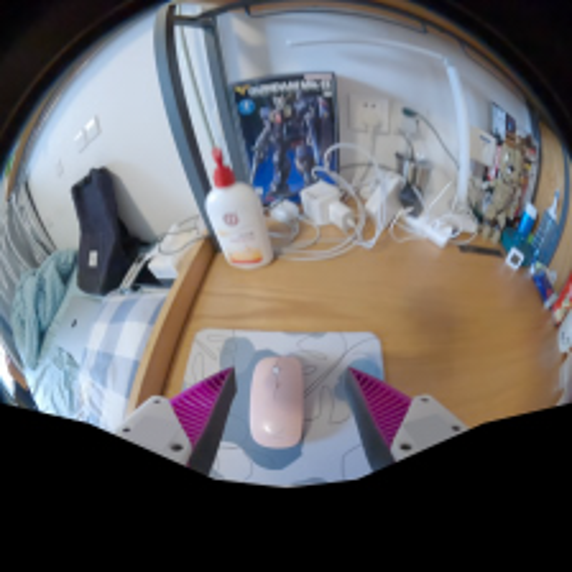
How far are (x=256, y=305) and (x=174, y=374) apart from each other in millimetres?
165

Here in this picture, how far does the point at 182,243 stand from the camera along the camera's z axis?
49.8cm

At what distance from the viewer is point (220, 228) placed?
31.8 cm

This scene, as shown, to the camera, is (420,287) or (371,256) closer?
(420,287)

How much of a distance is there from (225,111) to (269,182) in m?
0.194

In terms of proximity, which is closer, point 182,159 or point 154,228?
point 182,159

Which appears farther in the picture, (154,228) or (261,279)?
(154,228)

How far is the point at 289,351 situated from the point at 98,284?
73.7 cm

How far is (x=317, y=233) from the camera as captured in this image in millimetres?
419

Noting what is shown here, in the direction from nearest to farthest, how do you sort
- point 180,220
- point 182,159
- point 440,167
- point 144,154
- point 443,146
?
point 182,159, point 443,146, point 440,167, point 144,154, point 180,220

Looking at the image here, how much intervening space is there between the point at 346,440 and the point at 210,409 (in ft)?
0.605

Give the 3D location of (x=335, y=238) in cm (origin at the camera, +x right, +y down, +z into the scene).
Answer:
(9.2, -8.7, 40.7)

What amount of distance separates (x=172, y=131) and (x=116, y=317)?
0.419m

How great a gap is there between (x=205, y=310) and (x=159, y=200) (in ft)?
1.631

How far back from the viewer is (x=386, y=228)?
408 mm

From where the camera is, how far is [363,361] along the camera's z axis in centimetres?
25.8

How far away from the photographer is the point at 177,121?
220 mm

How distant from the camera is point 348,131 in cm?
38.5

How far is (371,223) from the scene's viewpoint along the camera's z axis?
1.377ft

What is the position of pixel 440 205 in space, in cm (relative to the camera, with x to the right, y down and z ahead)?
(36.4, -18.9, 40.9)

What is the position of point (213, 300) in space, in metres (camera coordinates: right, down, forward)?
(-0.121, 0.024, 0.355)

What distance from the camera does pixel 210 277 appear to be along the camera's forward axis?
0.391 m

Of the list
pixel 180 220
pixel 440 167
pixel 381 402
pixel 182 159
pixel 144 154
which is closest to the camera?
pixel 381 402
